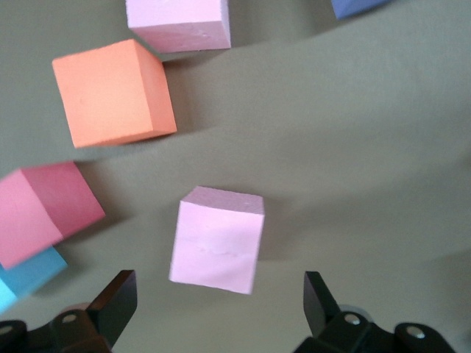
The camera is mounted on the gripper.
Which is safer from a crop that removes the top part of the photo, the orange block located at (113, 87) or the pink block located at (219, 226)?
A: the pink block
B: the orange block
A

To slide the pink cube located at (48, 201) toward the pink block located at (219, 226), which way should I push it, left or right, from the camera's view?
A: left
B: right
B

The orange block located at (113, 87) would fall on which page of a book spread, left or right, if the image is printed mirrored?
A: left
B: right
B

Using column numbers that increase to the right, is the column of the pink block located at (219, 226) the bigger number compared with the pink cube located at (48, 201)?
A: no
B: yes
B

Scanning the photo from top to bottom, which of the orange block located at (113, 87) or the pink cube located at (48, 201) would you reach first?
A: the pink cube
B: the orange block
B

